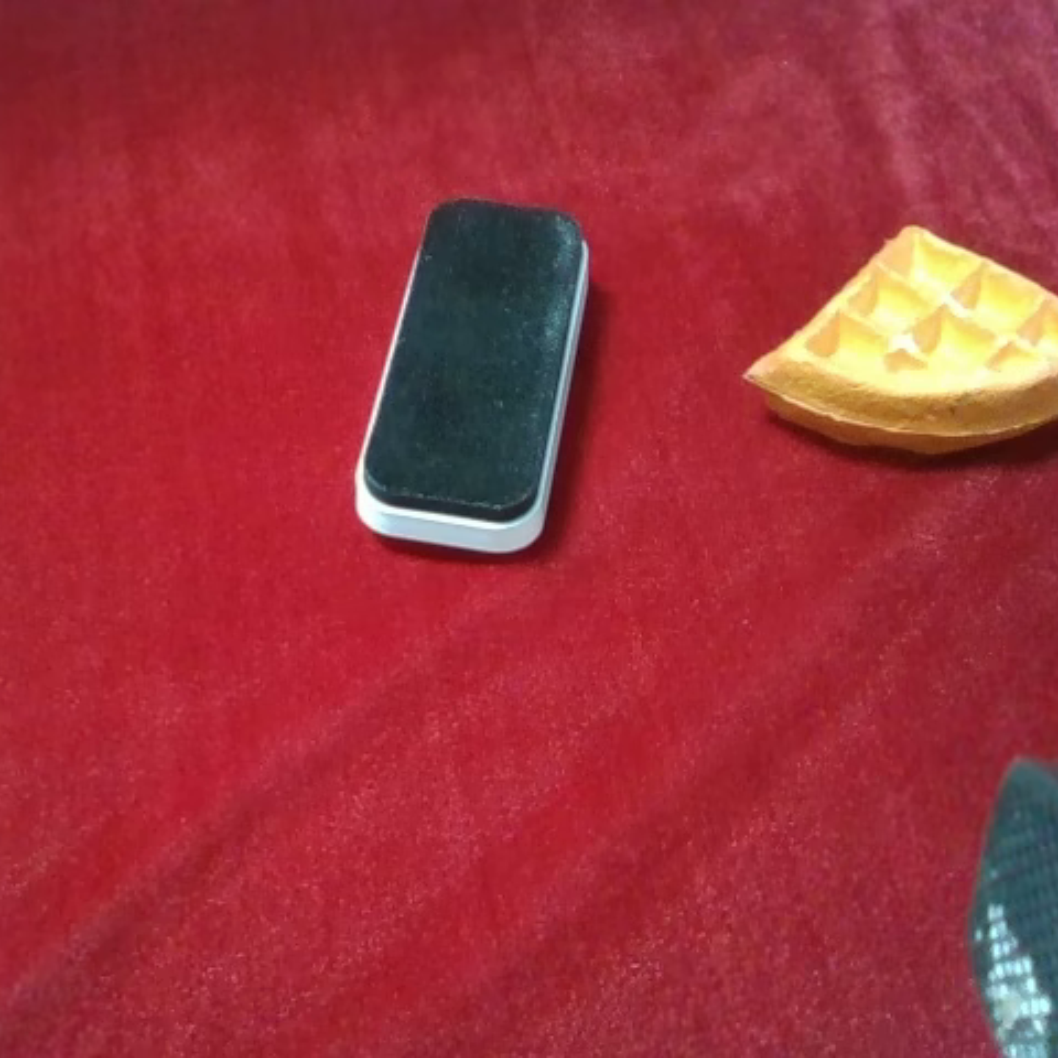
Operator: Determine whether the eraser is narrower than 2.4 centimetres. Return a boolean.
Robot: False
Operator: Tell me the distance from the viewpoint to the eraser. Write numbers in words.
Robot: Forty-two centimetres.
